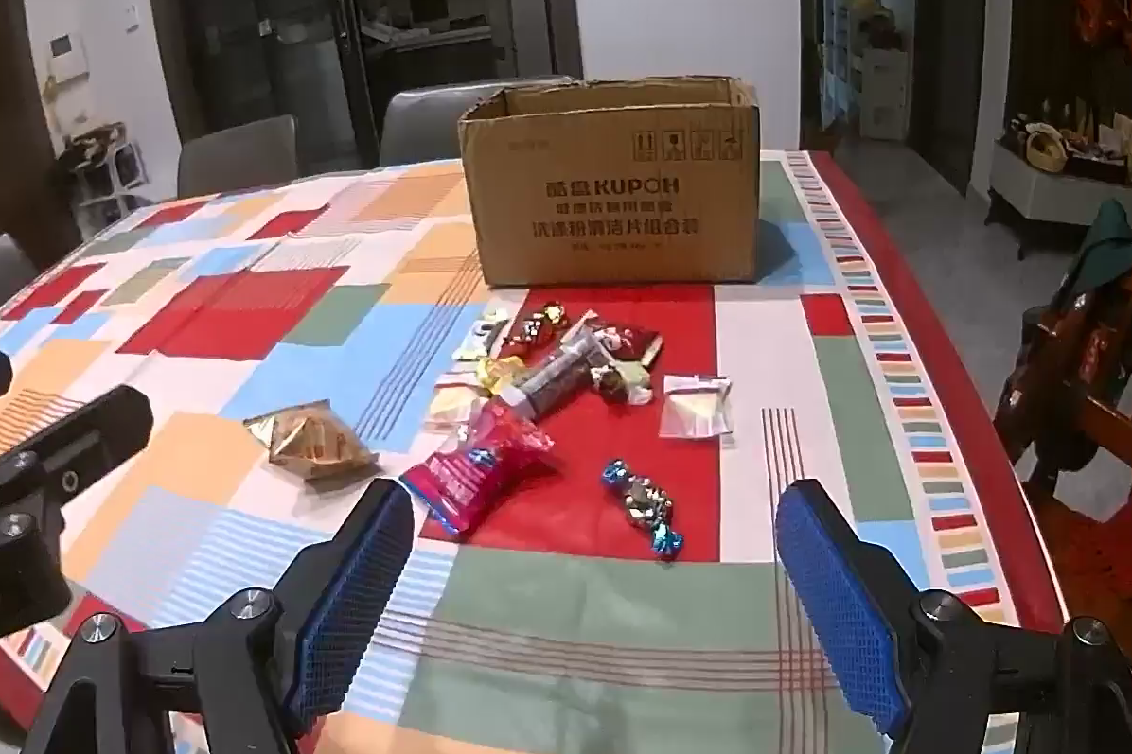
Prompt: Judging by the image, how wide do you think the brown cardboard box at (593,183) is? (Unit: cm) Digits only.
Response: 23.1

